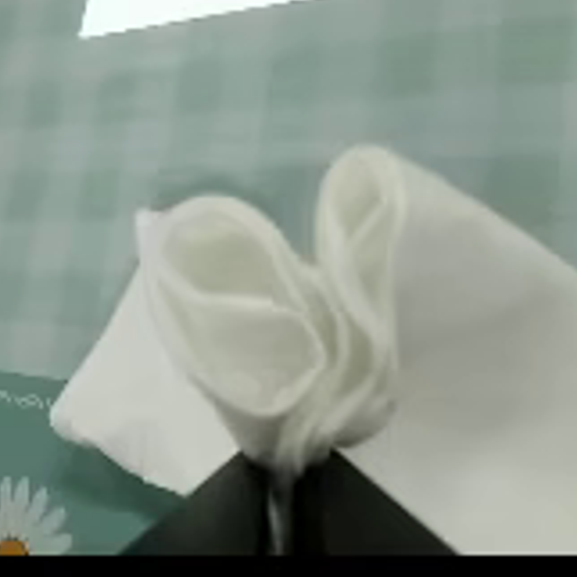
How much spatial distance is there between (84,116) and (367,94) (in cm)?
24.6

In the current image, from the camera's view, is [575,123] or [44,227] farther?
[44,227]

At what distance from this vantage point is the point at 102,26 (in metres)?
0.65

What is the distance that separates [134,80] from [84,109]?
51 millimetres

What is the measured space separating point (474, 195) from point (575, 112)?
66mm

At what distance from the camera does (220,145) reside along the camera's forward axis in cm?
56.3

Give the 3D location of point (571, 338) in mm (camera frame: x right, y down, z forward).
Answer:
(139, 25, 407)

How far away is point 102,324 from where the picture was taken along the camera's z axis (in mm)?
578

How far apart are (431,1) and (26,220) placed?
0.35 meters

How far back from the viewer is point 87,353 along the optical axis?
0.58 metres

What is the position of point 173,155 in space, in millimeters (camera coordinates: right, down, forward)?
(-81, -94, 583)

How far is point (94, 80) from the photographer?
2.106ft

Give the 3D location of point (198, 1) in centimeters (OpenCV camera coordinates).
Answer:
(-6.6, -21.0, 60.3)

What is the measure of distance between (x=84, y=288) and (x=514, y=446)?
33.2 centimetres

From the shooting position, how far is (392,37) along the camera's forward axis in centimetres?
50.8

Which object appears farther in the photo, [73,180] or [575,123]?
[73,180]

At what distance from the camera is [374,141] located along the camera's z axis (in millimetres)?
499

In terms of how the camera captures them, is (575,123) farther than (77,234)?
No

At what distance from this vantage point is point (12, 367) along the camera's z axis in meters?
0.61

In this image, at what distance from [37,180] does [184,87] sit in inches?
5.86

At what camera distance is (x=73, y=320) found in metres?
0.59
